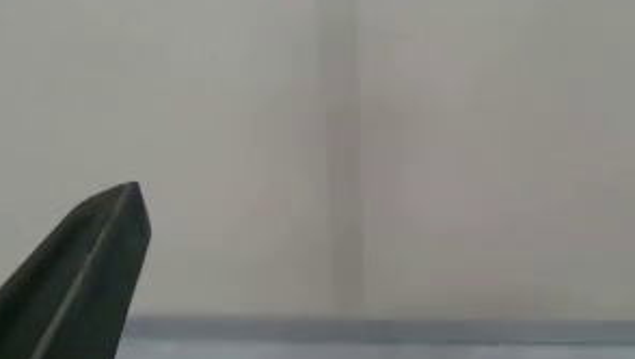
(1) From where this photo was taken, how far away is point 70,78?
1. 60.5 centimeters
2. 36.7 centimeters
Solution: 1. 60.5 centimeters
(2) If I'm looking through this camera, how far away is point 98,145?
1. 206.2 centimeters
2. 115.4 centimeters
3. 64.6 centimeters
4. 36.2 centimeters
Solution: 3. 64.6 centimeters
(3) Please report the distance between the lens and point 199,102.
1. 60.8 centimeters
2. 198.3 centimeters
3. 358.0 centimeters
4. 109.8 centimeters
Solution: 1. 60.8 centimeters
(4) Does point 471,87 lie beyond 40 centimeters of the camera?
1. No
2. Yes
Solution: 2. Yes
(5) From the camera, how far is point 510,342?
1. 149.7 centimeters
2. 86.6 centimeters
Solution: 2. 86.6 centimeters
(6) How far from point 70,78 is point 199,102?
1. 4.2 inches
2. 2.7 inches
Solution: 1. 4.2 inches
